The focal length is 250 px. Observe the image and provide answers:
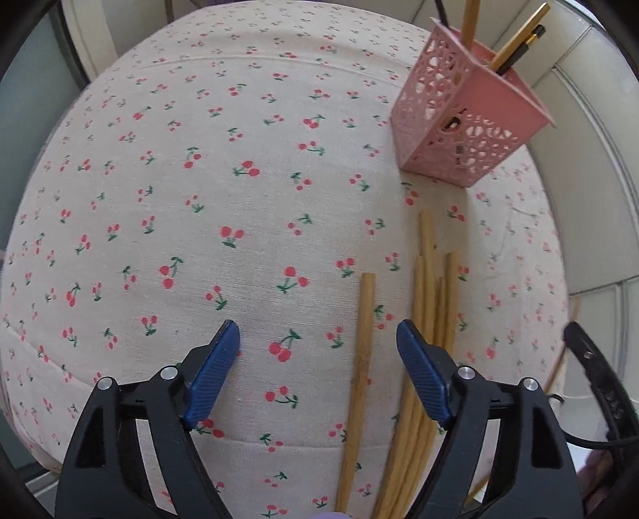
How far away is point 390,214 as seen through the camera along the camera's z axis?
154 mm

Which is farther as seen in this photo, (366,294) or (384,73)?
(384,73)

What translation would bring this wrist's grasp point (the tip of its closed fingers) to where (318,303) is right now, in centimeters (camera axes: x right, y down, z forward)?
(0.0, -1.2, 0.2)

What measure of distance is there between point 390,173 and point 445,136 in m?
0.050

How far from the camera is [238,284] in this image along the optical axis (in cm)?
12.7

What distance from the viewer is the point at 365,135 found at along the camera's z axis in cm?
16.9

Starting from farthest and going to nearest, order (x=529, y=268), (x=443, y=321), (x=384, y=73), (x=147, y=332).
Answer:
(x=384, y=73) > (x=529, y=268) > (x=443, y=321) > (x=147, y=332)

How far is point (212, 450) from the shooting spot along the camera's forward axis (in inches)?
3.92

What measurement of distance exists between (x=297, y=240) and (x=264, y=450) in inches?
4.87

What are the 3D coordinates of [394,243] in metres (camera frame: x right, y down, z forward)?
(0.047, -0.011, 0.149)

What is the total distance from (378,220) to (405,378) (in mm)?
99

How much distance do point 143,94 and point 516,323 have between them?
1.299ft

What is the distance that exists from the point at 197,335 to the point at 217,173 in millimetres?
98

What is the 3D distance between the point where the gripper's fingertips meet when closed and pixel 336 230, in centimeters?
5.5

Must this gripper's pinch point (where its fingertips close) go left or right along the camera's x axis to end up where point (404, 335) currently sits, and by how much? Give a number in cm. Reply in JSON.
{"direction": "right", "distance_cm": 4.0}

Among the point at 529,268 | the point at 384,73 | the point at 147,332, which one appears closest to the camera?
the point at 147,332

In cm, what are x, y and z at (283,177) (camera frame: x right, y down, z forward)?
(-2.2, -5.2, 14.7)

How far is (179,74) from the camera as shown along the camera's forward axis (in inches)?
6.23

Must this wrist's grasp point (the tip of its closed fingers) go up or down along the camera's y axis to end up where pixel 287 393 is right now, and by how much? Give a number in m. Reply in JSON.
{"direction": "down", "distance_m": 0.036}

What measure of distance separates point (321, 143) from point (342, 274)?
3.66 inches

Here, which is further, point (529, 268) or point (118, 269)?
point (529, 268)

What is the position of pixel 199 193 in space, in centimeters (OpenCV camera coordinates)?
(-7.4, -4.1, 13.5)

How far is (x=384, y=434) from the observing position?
0.389 ft

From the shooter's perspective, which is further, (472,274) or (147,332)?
(472,274)

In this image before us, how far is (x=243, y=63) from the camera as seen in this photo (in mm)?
171

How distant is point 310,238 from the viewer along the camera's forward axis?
0.140 metres

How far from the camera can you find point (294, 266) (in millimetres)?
135
